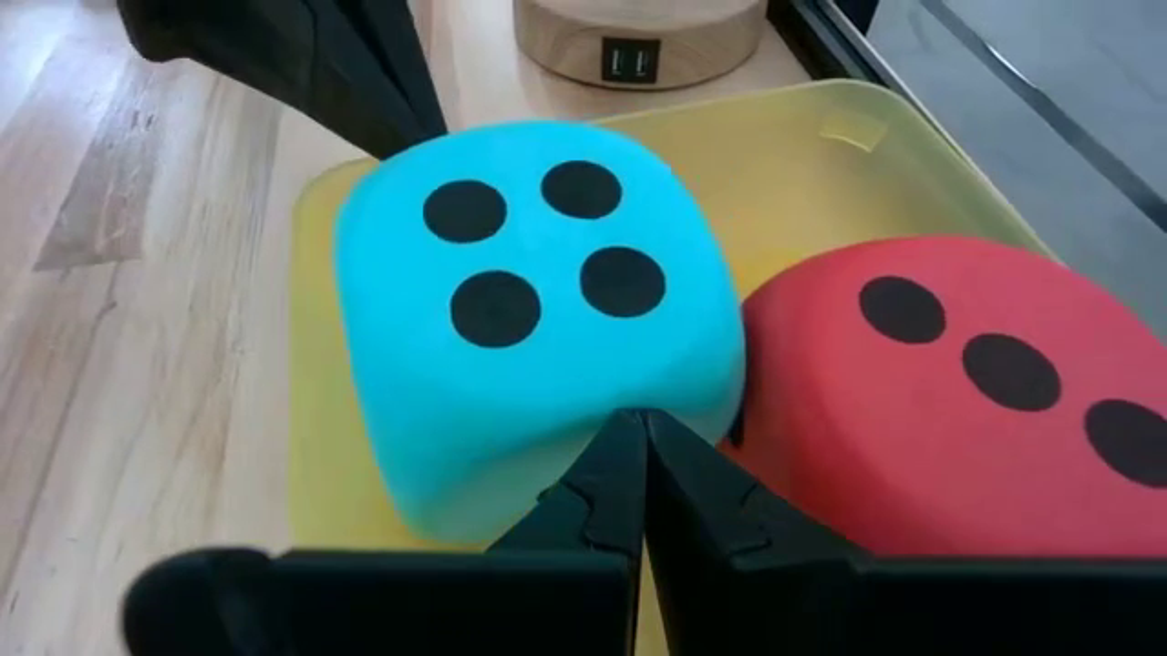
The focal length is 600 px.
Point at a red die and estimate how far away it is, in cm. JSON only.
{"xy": [954, 425], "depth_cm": 10.3}
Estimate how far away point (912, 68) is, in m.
1.798
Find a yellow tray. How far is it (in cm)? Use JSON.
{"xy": [861, 175], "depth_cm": 21.4}
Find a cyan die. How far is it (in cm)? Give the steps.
Pixel: (540, 312)
Edge pixels: (357, 383), (710, 231)
Size in the image = sqrt((710 - 357)^2 + (383 - 231)^2) = 384 px
True size ≈ 7.7 cm
Depth = focal length * true size / size in the image = 600 * 7.7 / 384 = 12.0 cm
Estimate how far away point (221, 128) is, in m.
0.288
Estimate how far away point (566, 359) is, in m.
0.108
